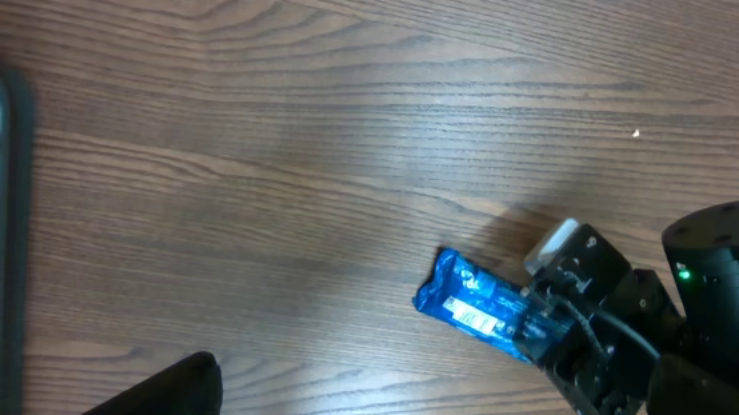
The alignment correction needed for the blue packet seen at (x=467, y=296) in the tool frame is 3.2 cm right and 14.0 cm down.
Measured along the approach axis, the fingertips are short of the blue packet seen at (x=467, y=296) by 22.6 cm.
